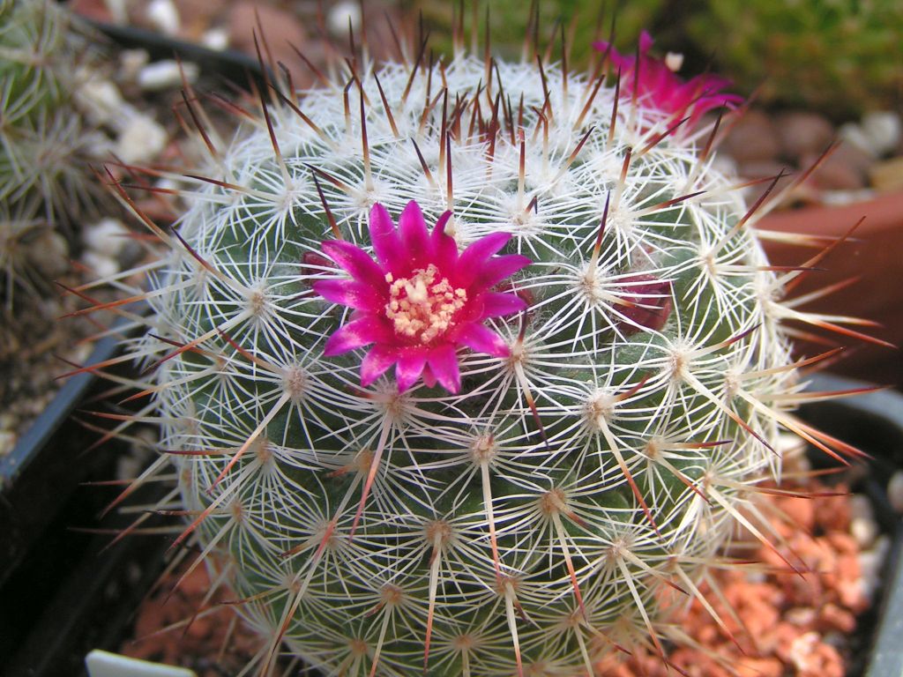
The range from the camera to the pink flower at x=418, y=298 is 11.9 centimetres.
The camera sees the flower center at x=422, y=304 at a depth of 11.9 centimetres.
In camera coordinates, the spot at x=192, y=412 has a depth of 13.5 centimetres.
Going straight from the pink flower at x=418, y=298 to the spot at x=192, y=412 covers 3.1 centimetres.
